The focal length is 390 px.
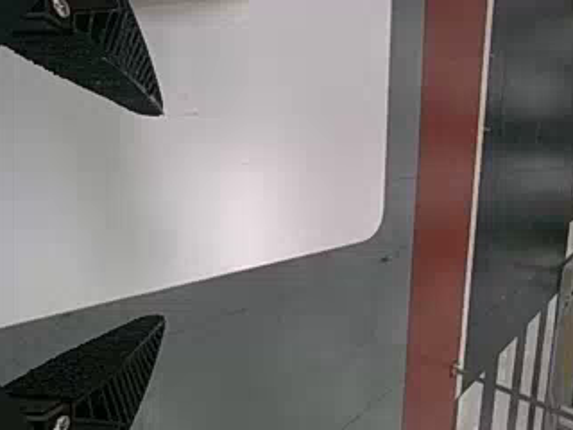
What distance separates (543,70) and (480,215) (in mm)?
1870

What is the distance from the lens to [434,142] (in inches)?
87.53

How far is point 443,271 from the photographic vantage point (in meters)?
2.522

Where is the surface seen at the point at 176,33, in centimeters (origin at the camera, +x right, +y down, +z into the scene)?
(-8.3, -13.8, 30.1)

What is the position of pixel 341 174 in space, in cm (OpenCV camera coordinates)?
(6.3, -4.6, 44.2)

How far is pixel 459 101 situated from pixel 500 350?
8.641 ft

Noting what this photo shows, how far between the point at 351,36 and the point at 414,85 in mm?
1748

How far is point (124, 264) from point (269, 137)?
0.168 metres

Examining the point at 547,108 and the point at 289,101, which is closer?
the point at 289,101

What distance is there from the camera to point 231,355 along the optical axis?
1351mm

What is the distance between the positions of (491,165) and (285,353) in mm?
2315

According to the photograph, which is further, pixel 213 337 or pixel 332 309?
pixel 332 309

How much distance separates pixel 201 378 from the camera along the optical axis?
4.190 ft

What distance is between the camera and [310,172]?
40.8 centimetres

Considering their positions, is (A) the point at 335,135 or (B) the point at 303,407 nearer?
(A) the point at 335,135

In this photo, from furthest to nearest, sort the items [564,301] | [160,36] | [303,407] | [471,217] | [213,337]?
[564,301], [471,217], [303,407], [213,337], [160,36]

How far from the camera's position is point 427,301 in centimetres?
241.9

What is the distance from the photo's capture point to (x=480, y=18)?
2450 millimetres

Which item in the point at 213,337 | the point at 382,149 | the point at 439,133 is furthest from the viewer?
the point at 439,133

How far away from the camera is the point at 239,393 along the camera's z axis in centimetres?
139.2

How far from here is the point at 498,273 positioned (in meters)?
3.352

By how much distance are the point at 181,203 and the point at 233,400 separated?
4.114ft

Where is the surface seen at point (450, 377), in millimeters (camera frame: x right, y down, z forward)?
(1245, 1233, 2849)
